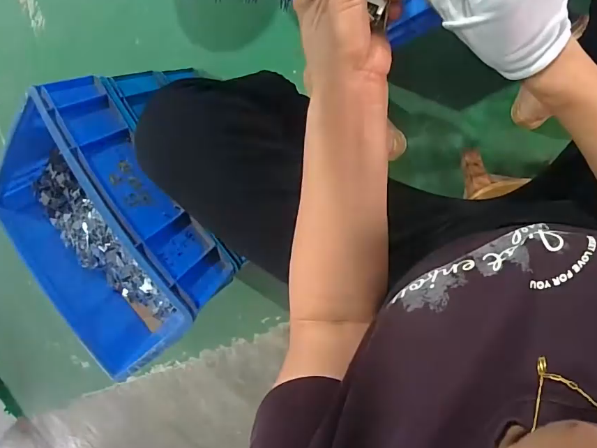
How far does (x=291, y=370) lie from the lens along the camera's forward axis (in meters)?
0.311

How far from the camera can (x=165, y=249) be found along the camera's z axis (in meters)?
0.603

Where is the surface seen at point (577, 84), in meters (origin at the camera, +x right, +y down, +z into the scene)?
(0.200, -0.103, 0.254)

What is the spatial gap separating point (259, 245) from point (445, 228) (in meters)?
0.306

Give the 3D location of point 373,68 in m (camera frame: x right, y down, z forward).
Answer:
(0.047, -0.105, 0.276)

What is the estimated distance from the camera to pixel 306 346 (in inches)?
12.95

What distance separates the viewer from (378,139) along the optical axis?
11.85 inches

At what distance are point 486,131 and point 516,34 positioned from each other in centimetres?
53.5

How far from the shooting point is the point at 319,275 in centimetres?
34.6

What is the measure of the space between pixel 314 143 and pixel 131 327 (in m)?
0.635

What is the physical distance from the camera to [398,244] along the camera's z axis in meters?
0.425

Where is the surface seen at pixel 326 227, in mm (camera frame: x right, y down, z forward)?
(22, 3, 331)

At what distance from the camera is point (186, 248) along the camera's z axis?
0.623m

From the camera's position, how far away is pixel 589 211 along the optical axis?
342 mm

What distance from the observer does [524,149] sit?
0.711 meters
